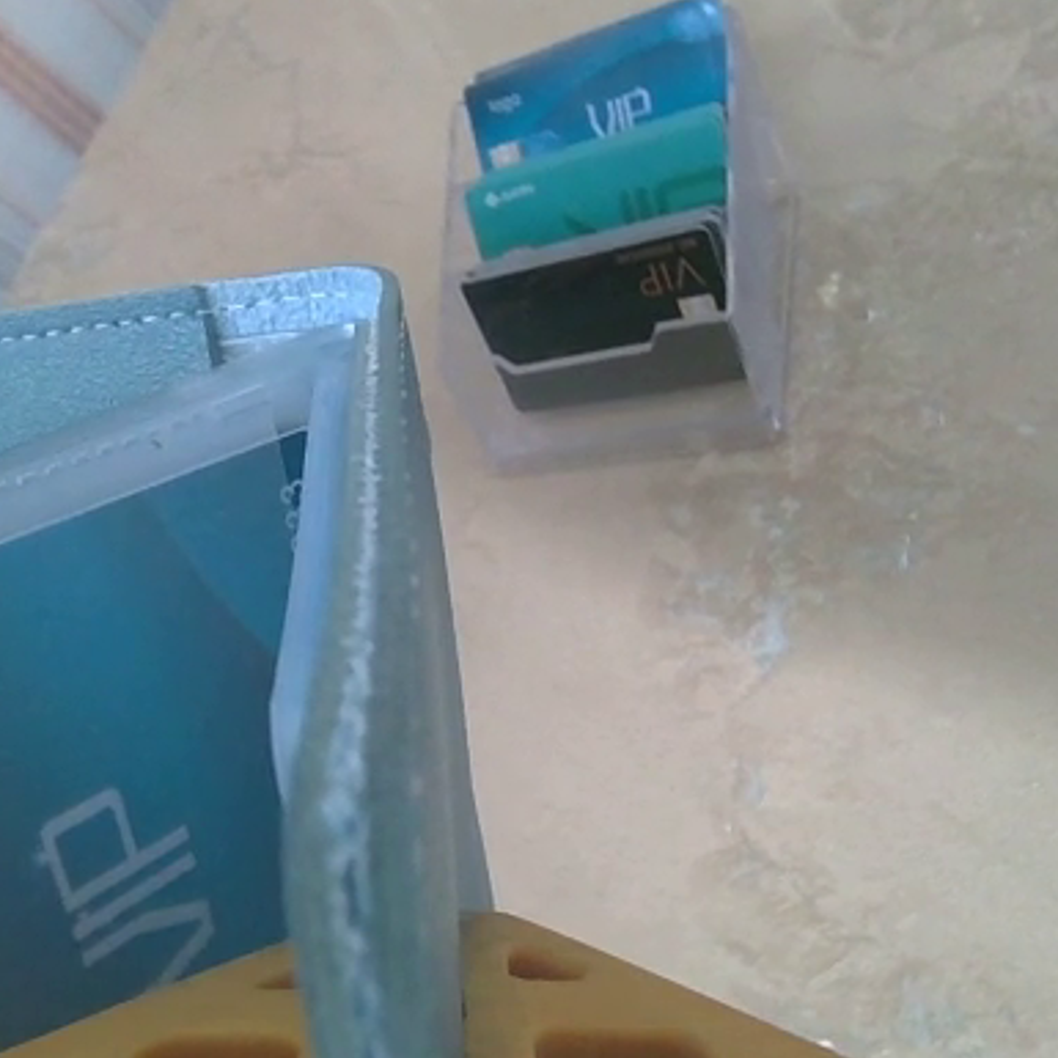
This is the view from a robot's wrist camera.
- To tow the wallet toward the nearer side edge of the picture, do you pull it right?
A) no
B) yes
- A)
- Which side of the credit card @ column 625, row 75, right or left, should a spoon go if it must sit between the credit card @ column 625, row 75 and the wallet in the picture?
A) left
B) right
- A)
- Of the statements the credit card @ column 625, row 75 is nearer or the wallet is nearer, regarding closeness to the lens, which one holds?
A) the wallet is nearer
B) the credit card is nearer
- A)
